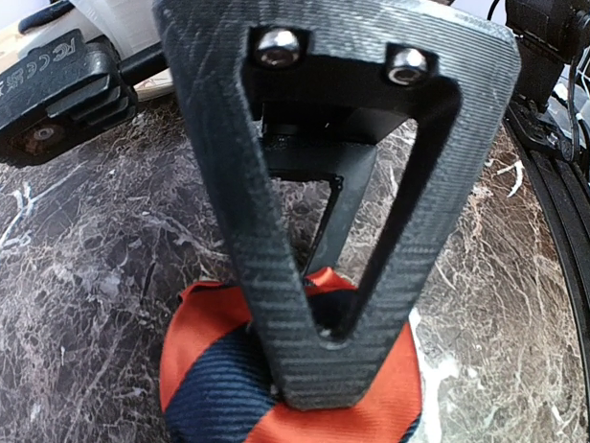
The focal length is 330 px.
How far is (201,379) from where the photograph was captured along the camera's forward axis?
5.8 centimetres

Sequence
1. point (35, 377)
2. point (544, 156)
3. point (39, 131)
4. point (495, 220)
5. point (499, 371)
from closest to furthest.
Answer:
1. point (39, 131)
2. point (35, 377)
3. point (499, 371)
4. point (495, 220)
5. point (544, 156)

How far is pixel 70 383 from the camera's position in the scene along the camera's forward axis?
101 millimetres

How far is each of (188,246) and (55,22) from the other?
11.0 cm

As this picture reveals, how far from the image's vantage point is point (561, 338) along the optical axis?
128mm

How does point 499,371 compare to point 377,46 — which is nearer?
point 377,46

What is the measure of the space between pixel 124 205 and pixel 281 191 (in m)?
0.085

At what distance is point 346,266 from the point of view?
0.489ft

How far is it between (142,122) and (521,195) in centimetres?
27.3

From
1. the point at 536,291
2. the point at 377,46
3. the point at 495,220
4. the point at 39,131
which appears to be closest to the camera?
the point at 377,46

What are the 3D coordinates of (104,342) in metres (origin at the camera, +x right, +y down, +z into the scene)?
(-0.079, 0.050, 0.114)

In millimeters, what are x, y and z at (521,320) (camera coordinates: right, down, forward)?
(116, 50, 135)

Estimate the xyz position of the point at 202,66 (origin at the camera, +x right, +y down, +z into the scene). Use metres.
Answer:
(-0.014, -0.024, 0.046)

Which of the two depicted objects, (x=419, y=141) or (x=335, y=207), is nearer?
(x=419, y=141)

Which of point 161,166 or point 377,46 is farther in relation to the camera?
point 161,166

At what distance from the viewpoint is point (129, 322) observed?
12.2cm

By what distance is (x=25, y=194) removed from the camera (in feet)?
0.523

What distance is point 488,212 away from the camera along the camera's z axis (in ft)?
0.589

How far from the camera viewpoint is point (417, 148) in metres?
0.064

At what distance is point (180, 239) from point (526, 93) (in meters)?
0.346

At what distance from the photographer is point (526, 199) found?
0.192 meters

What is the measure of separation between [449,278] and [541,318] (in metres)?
0.061

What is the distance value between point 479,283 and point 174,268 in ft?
0.487
